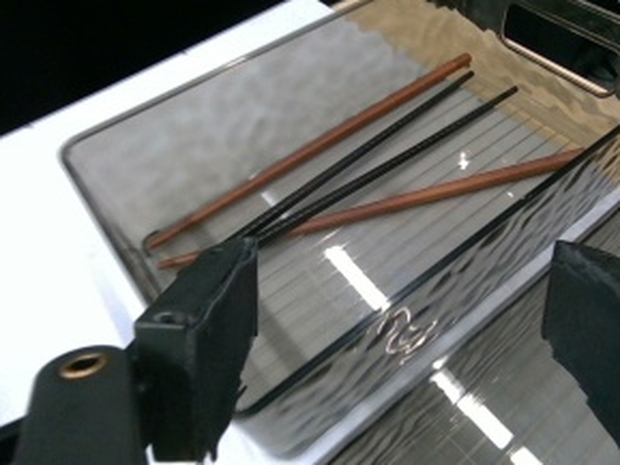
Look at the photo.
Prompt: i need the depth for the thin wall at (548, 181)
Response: Roughly 16.8 cm from the viewpoint.

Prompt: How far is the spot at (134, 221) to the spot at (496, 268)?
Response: approx 18.9 cm

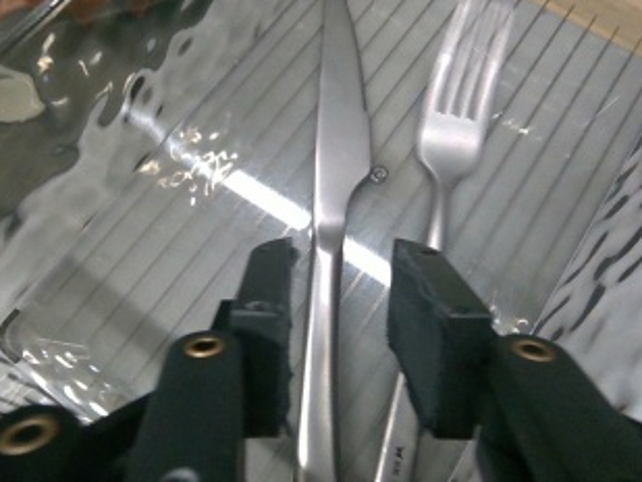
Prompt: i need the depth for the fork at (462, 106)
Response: Roughly 18.2 cm from the viewpoint.

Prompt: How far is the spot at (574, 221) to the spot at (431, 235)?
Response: approx 5.4 cm

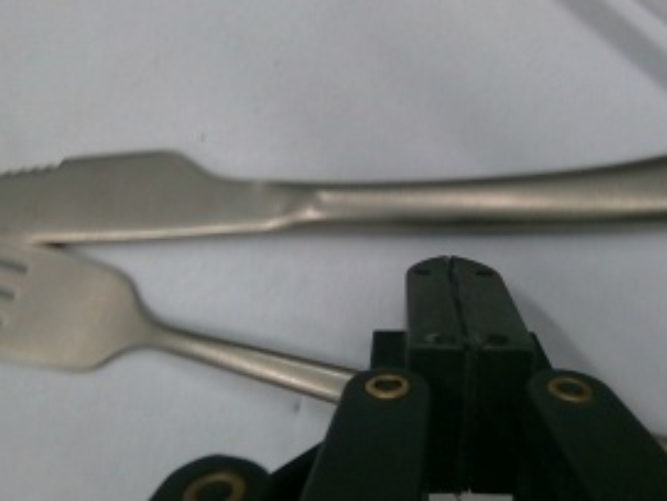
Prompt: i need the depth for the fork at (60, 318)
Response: Roughly 11.6 cm from the viewpoint.

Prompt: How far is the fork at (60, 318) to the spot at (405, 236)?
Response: approx 7.4 cm

